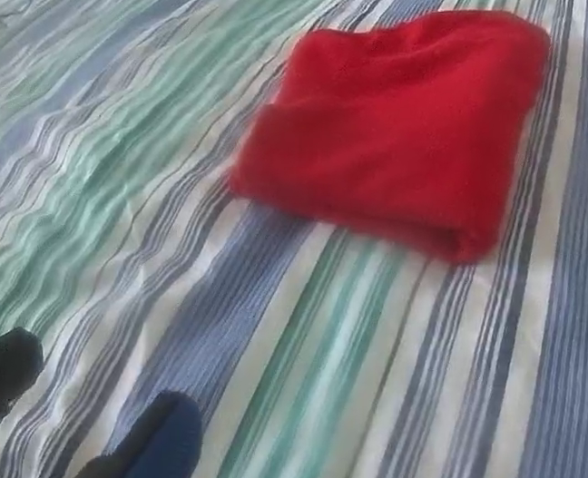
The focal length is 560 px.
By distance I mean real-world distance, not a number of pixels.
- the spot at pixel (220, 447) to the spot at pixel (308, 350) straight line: 7.0 centimeters
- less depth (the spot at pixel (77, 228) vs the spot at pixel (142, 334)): The spot at pixel (142, 334)
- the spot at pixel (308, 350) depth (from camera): 29.3 centimeters
